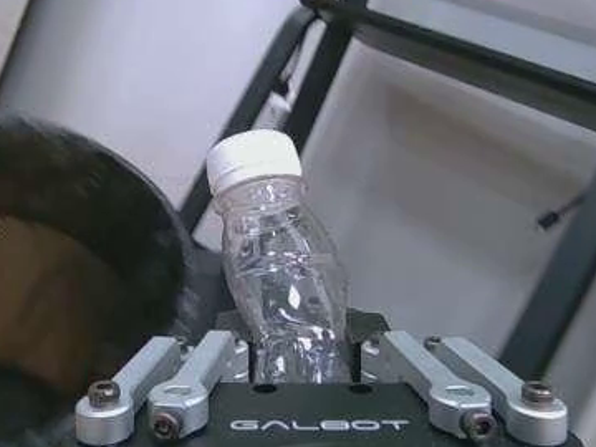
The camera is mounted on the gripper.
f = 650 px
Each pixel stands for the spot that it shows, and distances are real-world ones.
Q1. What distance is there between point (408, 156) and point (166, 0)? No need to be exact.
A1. 697 mm

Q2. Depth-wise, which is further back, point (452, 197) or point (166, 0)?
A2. Point (166, 0)

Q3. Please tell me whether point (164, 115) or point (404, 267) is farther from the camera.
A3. Point (164, 115)

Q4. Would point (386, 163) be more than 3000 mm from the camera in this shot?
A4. No

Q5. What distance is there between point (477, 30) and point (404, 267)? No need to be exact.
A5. 436 mm

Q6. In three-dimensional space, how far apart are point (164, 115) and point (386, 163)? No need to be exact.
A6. 549 mm

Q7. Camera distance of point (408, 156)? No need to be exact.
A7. 1180 mm

